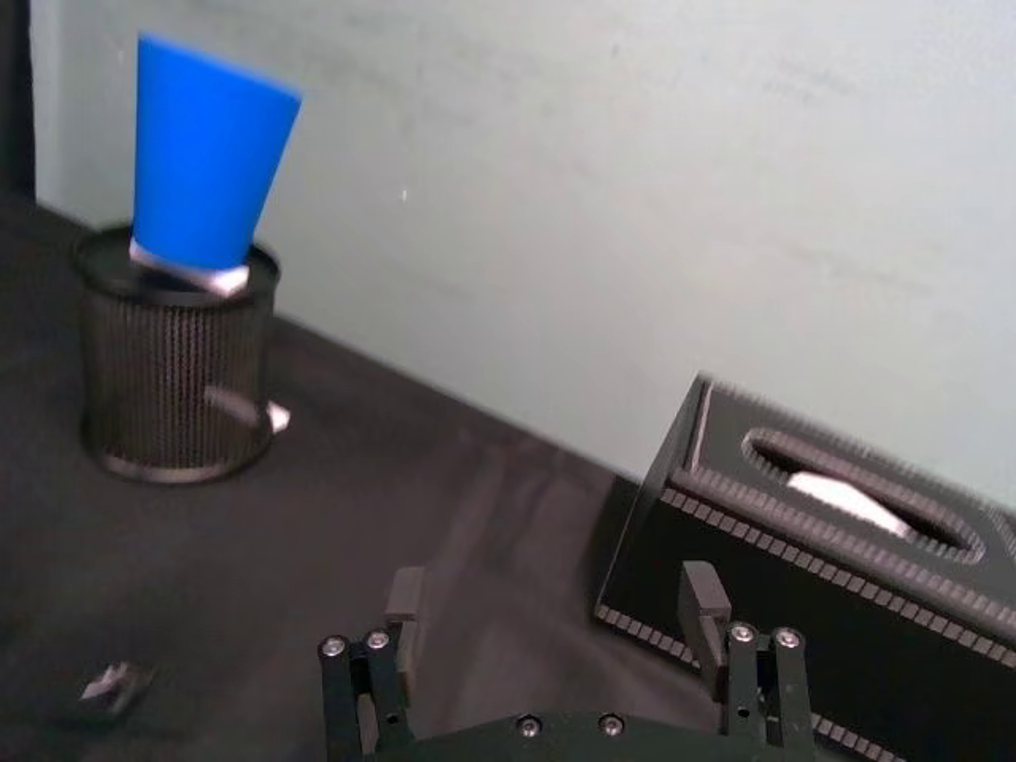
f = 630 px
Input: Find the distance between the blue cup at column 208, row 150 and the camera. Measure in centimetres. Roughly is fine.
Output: 24
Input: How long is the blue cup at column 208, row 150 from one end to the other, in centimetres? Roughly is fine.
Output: 9
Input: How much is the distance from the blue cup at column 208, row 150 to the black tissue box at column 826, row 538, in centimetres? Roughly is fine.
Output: 29
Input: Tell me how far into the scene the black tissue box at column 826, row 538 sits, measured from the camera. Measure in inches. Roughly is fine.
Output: 10
